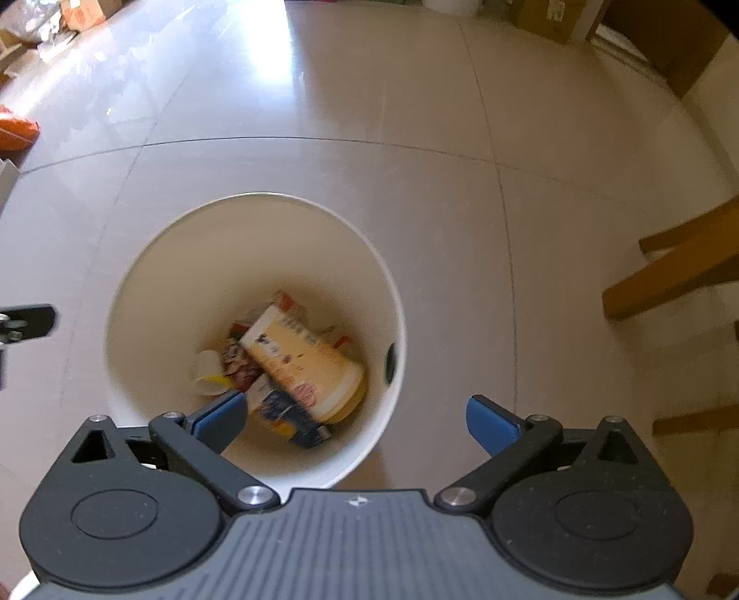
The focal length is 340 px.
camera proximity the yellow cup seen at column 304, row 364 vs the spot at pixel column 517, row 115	yellow cup seen at column 304, row 364
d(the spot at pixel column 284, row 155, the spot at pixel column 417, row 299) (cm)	31.6
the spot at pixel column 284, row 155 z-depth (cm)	47.4
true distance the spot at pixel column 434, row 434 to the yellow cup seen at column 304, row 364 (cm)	20.8
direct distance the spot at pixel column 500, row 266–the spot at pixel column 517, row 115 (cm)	32.7
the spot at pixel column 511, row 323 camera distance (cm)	45.4
